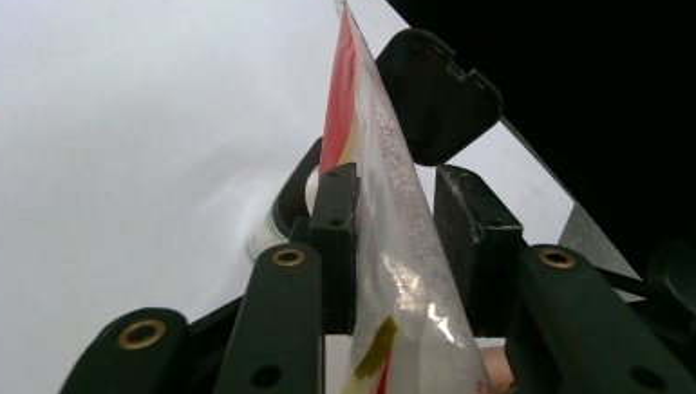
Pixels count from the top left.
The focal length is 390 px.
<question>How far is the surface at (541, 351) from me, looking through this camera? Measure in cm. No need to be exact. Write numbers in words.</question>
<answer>Seven centimetres.</answer>
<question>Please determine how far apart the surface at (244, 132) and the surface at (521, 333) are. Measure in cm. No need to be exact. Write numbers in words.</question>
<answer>Twenty-seven centimetres.</answer>
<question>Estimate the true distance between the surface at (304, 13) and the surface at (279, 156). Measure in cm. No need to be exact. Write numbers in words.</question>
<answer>Sixteen centimetres.</answer>
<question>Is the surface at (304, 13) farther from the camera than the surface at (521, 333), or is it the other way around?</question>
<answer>The surface at (304, 13).</answer>
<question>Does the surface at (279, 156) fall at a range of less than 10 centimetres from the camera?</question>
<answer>No.</answer>
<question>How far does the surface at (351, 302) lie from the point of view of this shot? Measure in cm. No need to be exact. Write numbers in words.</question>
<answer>Eight centimetres.</answer>
